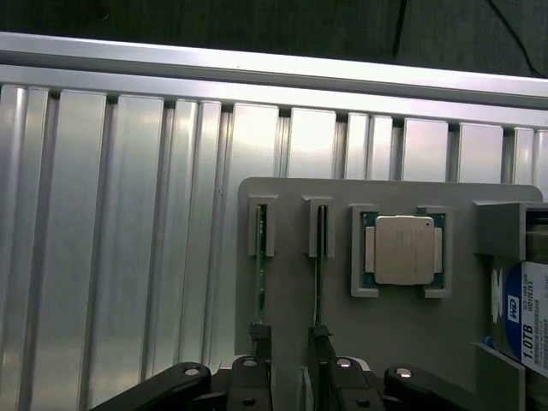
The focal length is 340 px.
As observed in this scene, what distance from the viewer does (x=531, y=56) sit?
113.8 cm

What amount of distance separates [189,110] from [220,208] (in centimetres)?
7.1

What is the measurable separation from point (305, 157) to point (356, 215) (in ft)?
0.176

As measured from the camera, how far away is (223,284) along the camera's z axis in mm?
227

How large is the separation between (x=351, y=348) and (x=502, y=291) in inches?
3.96

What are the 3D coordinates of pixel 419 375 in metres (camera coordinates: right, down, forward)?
(0.042, 0.048, 0.097)

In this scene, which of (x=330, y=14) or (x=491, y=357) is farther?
(x=330, y=14)

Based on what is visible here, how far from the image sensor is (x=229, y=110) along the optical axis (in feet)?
0.774

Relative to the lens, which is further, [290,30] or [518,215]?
[290,30]

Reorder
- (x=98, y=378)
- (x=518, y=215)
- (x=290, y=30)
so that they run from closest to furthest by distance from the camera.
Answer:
(x=518, y=215), (x=98, y=378), (x=290, y=30)

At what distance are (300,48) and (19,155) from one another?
1024 millimetres

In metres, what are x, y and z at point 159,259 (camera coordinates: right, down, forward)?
(-0.077, 0.034, 0.229)

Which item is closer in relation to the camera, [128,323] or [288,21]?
[128,323]

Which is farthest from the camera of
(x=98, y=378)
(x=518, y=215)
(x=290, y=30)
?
(x=290, y=30)

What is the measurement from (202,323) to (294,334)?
0.204 ft

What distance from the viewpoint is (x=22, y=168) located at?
22.7cm

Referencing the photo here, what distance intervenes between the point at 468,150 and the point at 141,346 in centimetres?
26.2

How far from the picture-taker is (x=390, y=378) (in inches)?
3.84

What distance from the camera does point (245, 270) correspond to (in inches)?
8.80

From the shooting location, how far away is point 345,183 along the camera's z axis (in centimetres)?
22.6

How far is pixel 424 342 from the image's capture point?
0.223 m

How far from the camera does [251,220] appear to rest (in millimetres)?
203

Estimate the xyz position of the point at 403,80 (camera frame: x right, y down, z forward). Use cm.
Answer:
(9.2, -9.1, 23.6)
